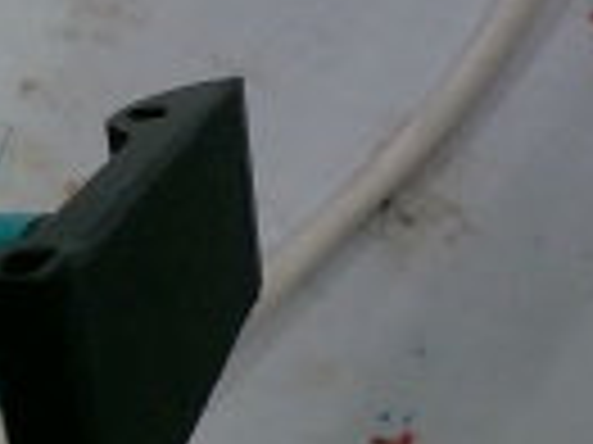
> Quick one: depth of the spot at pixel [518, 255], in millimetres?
About 197 mm.
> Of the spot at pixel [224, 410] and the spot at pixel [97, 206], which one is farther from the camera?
The spot at pixel [224, 410].
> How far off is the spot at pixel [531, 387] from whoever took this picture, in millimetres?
About 202 mm.
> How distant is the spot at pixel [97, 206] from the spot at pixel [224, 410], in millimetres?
About 144 mm.
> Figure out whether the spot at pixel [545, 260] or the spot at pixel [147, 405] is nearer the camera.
The spot at pixel [147, 405].
